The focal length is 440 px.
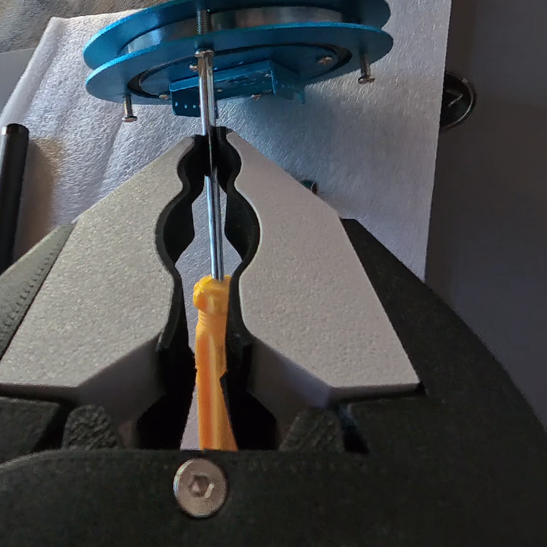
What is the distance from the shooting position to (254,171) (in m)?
0.11

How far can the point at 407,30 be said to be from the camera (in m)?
0.21

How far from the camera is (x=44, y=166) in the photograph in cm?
25.5

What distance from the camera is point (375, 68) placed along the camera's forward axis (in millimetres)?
212

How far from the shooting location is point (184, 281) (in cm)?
21.1

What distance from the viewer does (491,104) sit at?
19.7 cm

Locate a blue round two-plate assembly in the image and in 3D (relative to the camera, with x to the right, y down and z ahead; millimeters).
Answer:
(234,44), at (-11, -68, 118)

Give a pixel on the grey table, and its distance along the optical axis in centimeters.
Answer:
(515, 221), 18.4 centimeters

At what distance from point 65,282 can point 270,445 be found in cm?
11.7

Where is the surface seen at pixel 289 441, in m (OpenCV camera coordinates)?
(0.001, 0.020, 0.064)

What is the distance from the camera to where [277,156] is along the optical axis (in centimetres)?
21.5

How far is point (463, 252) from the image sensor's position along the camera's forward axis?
186 millimetres

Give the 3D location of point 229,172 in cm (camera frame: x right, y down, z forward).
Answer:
(-1.2, -2.8, 11.6)

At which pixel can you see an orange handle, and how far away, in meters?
(212, 358), 0.148 meters
